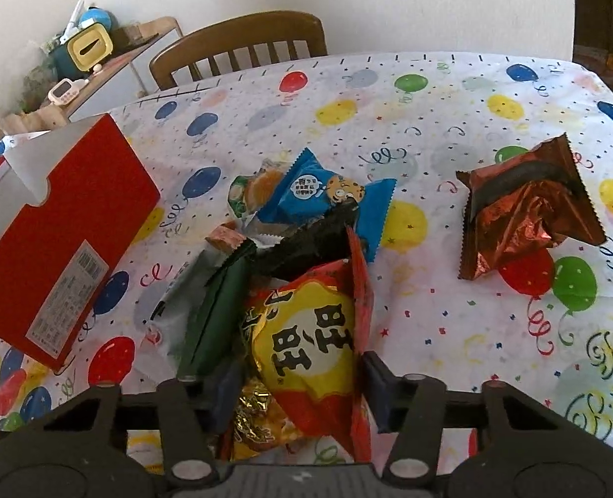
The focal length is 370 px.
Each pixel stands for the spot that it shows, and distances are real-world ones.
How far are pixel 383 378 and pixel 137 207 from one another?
299 mm

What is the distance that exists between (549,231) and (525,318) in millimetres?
53

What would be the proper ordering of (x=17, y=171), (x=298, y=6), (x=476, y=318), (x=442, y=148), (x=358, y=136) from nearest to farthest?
(x=476, y=318) < (x=442, y=148) < (x=358, y=136) < (x=17, y=171) < (x=298, y=6)

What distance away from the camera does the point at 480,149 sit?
282 mm

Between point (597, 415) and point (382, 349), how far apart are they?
0.13 metres

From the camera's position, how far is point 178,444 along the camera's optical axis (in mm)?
60

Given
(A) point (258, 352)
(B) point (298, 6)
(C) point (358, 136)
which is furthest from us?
(B) point (298, 6)

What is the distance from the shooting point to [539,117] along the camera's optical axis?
0.963ft

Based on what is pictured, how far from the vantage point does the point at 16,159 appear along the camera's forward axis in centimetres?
37.9

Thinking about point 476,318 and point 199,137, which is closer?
point 476,318

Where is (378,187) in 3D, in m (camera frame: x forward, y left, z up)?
(0.246, -0.048, 0.042)

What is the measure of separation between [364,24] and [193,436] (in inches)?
45.43

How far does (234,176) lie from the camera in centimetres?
34.1

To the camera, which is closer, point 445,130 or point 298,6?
point 445,130

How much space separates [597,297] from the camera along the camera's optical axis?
174mm

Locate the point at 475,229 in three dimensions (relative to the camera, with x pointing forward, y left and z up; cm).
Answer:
(20.6, -10.1, 1.3)

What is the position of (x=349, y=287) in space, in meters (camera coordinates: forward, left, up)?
(0.137, -0.016, -0.014)

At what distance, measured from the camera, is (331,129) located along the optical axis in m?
0.35

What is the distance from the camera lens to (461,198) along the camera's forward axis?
0.25m

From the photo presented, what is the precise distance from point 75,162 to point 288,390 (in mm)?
253

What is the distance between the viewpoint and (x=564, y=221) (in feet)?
0.55

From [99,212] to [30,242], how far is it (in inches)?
2.90
